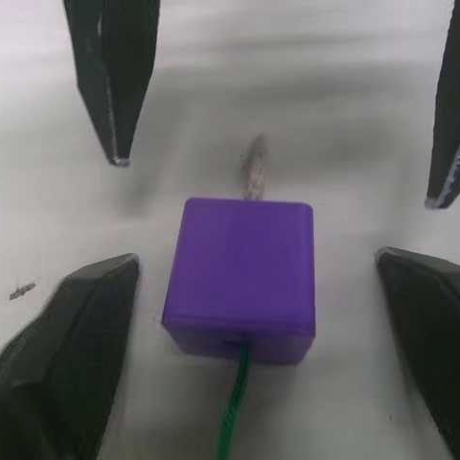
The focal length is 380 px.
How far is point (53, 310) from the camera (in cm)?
6.6
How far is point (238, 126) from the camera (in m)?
0.128
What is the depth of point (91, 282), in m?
0.075
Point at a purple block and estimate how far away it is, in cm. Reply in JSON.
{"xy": [241, 287], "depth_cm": 7.6}
